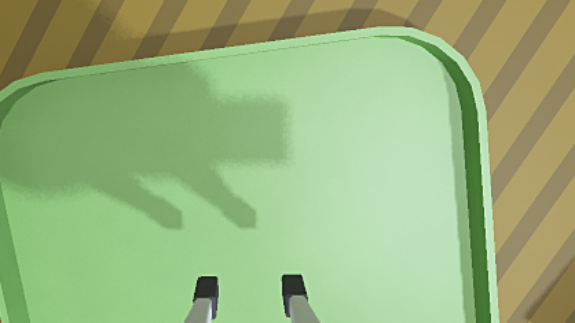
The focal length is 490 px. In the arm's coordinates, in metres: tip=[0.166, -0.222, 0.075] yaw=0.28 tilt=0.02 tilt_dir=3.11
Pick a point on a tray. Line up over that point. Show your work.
Tray: pixel (245, 209)
Where the gripper would land: (251, 248)
Error right in the picture: about -0.002 m
Error up in the picture: about 0.016 m
Picture right, in the arm's axes = (cos(yaw), sin(yaw)) = (cos(0.28), sin(0.28)) = (0.961, 0.276)
Picture up, in the arm's axes = (-sin(yaw), cos(yaw)) = (-0.276, 0.961)
Move = error right * picture right + error up * picture up = -0.002 * (0.961, 0.276) + 0.016 * (-0.276, 0.961) = (-0.006, 0.015) m
Target = tip + move = (0.166, -0.222) + (-0.006, 0.015) = (0.160, -0.207) m
Length of the move = sqrt((-0.006)^2 + 0.015^2) = 0.016 m
Lined up already (within 0.02 m)? 0.016 < 0.02, so yes
